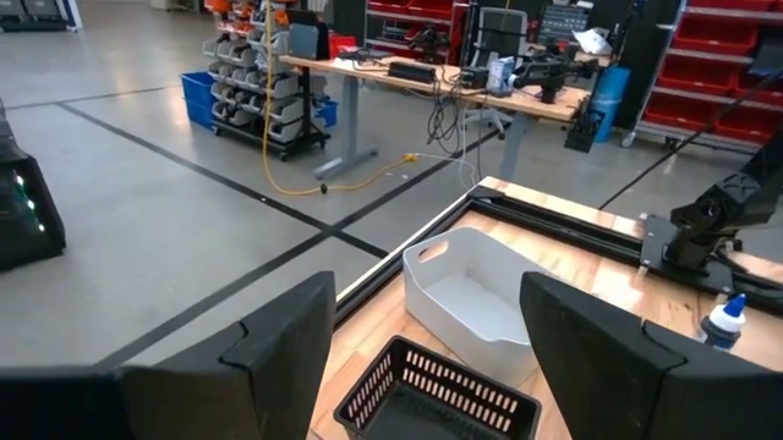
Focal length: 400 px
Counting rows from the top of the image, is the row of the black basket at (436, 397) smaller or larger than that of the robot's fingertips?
The row number is larger for the black basket at (436, 397).
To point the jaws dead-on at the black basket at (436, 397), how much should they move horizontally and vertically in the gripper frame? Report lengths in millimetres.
The sideways and vertical offset from the gripper's axis to the black basket at (436, 397) is 32 mm to the right and 253 mm down.
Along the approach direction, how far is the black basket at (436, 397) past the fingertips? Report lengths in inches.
The black basket at (436, 397) is 8.9 in ahead.
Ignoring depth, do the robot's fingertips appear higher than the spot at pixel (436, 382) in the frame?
Yes.
